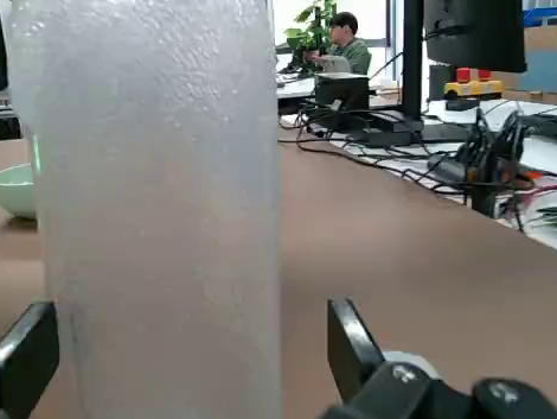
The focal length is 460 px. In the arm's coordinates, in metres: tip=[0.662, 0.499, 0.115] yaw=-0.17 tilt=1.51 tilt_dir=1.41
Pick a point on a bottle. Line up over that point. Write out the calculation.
Bottle: at (142, 64)
Spot straight below the gripper: (196, 305)
Error right in the picture: about -0.008 m
Error up in the picture: about -0.016 m (measured parallel to the ground, though from here the point appears above the landing spot)
Picture right, in the arm's axes = (cos(yaw), sin(yaw)) = (cos(-0.17), sin(-0.17)) = (0.986, -0.169)
Picture up, in the arm's axes = (-sin(yaw), cos(yaw)) = (0.169, 0.986)
Move = error right * picture right + error up * picture up = -0.008 * (0.986, -0.169) + (-0.016) * (0.169, 0.986) = (-0.011, -0.014) m
Target = tip + move = (0.662, 0.499) + (-0.011, -0.014) = (0.651, 0.485) m
Distance to move = sqrt((-0.011)^2 + (-0.014)^2) = 0.018 m
Lined up before moving (within 0.02 m)? 0.018 < 0.02, so yes
